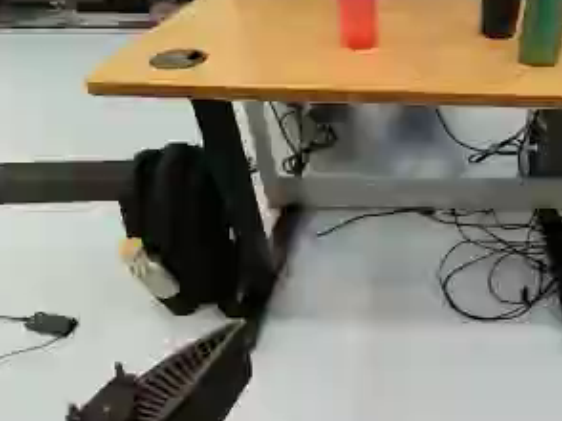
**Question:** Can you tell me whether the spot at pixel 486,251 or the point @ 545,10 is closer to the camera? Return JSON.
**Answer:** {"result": "point @ 545,10"}

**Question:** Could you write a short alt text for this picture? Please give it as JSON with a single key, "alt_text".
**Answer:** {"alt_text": "A desk seen from a low angle, with colourful objects on top, a black bag beside its leg and loose cables underneath."}

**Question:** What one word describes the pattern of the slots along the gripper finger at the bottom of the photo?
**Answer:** Ribbed

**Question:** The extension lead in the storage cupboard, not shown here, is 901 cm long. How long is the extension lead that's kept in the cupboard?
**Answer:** The extension lead in the cupboard is 901 cm long.

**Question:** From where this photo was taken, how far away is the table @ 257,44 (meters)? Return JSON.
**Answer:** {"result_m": 0.9}

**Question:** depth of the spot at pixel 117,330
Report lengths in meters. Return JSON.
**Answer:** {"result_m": 1.3}

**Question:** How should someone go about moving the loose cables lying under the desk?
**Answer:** Gently untangle and coil them without tugging, since they may still be plugged in.

